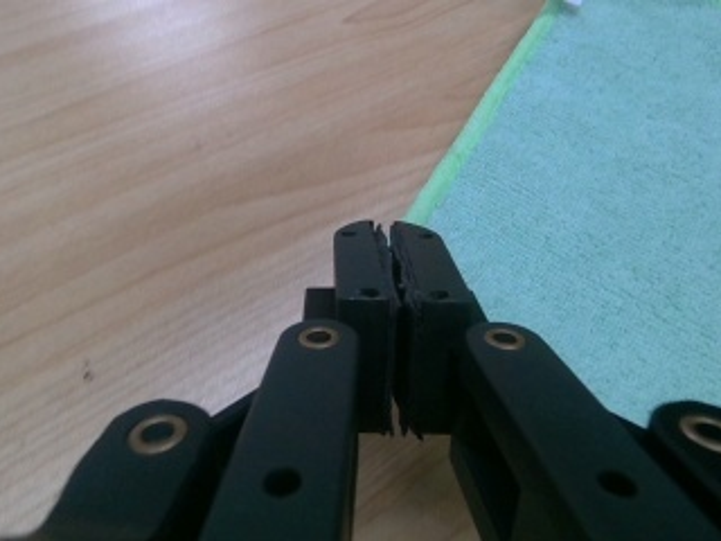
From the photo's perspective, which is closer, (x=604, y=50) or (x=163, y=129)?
(x=163, y=129)

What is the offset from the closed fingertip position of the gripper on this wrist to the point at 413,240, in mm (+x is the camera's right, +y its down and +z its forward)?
(9, -2, 2)

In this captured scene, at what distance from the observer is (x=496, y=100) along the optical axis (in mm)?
185

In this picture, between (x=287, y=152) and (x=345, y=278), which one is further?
(x=287, y=152)

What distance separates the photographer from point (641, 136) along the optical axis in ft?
0.602

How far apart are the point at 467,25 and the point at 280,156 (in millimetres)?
104

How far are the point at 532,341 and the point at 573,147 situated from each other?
125mm

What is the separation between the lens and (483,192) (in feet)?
0.540

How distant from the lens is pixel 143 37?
185 mm

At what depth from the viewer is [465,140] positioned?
17.4 cm

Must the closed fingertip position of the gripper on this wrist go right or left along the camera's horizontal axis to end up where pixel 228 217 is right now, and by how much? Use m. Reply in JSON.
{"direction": "left", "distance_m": 0.044}

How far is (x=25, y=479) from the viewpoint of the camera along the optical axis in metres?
0.113

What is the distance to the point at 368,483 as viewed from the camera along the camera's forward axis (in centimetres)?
12.0

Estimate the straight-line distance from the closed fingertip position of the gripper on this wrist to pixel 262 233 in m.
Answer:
0.054

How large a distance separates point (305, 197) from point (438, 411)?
0.092 metres

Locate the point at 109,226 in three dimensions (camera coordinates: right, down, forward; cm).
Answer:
(-7.6, -1.3, 14.6)

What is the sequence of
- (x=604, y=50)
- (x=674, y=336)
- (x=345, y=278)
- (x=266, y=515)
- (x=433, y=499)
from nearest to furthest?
1. (x=266, y=515)
2. (x=345, y=278)
3. (x=433, y=499)
4. (x=674, y=336)
5. (x=604, y=50)

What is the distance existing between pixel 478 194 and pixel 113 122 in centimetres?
12.6

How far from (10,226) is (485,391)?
0.146 metres

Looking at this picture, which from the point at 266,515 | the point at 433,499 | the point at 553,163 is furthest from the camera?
the point at 553,163

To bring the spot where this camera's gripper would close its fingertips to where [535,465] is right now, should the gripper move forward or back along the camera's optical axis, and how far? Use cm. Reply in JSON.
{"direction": "back", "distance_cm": 5.2}

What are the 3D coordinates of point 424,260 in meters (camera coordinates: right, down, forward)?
(0.013, -0.002, 0.099)

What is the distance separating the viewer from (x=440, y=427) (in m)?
0.086

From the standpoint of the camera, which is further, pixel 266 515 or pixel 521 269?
pixel 521 269

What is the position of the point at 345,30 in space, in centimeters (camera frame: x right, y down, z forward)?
(-0.6, -9.7, 19.7)

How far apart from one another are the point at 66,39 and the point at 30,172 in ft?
0.208

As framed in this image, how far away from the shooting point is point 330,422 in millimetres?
61
